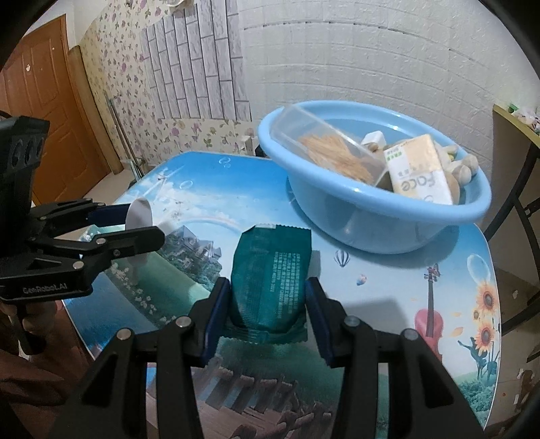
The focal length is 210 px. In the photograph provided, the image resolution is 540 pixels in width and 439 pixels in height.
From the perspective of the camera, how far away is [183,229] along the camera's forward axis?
0.749ft

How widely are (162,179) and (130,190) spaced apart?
0.07m

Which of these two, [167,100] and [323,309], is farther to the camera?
[167,100]

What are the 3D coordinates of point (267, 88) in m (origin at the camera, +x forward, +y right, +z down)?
(0.635, 0.000, -0.507)

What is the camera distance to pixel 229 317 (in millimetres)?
110

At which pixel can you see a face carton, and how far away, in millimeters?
(419, 176), 120 millimeters

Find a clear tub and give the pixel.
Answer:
[324,149]

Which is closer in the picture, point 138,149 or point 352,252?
point 352,252

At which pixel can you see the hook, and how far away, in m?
(139, 213), 0.146 m

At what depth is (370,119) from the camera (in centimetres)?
25.4

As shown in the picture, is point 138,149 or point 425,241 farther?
point 138,149

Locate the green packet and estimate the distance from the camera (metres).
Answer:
[270, 270], 0.125 metres

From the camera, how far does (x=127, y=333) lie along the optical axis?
0.198 ft

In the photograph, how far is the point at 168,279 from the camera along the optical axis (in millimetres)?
183

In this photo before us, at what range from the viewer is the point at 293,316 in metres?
0.11

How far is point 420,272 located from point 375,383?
17.2 cm

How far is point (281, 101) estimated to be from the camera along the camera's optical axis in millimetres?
652

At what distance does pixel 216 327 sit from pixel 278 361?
2.94 inches

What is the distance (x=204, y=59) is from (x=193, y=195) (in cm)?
75.0

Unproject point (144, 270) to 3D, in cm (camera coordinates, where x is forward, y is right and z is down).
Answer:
(19.0, -13.2, 4.6)

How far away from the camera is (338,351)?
0.06 m
